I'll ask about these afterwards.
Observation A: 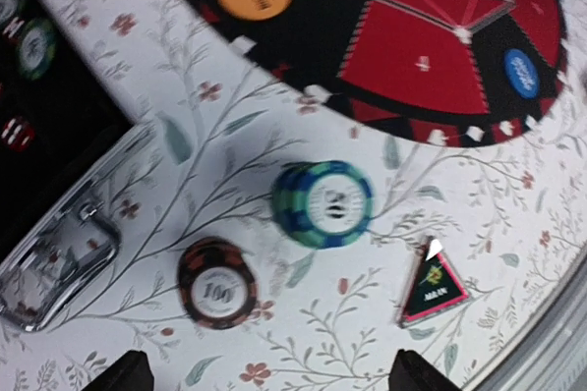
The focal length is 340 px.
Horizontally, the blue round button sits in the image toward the right.
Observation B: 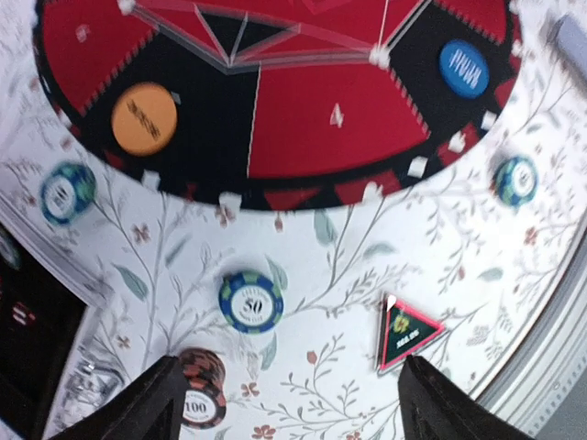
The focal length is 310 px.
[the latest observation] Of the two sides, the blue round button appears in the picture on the right.
